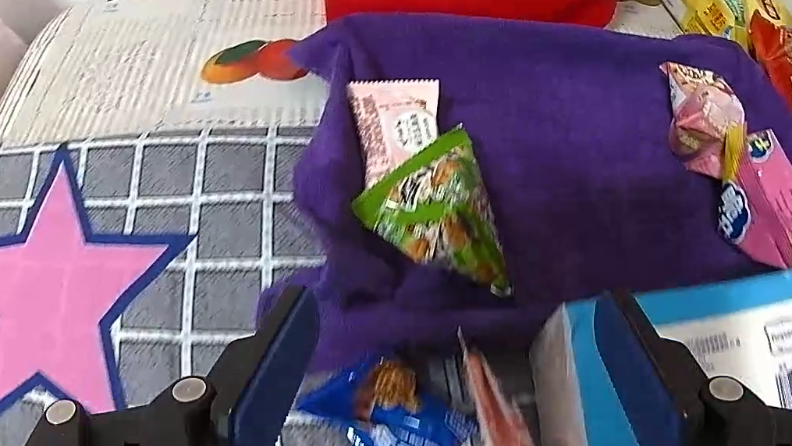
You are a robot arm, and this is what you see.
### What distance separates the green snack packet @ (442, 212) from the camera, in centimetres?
21.2 centimetres

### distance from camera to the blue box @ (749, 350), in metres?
0.168 metres

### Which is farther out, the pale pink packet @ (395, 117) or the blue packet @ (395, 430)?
the pale pink packet

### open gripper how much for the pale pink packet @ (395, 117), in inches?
1.7 inches

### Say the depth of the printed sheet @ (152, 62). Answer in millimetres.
300 millimetres

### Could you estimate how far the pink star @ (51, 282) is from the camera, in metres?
0.188 metres

